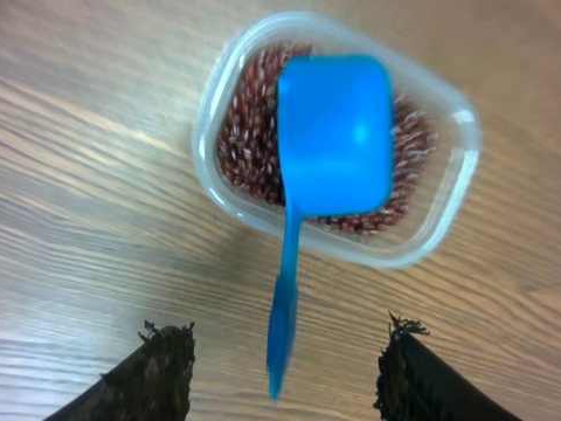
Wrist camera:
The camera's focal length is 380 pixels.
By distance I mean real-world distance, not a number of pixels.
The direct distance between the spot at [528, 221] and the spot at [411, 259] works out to 6.7 inches.
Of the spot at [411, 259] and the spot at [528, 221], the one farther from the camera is the spot at [528, 221].
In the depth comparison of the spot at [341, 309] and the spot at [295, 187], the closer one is the spot at [295, 187].
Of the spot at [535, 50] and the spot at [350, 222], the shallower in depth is the spot at [350, 222].
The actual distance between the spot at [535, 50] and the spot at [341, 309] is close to 10.2 inches.
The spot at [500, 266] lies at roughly 13.0 inches from the camera.
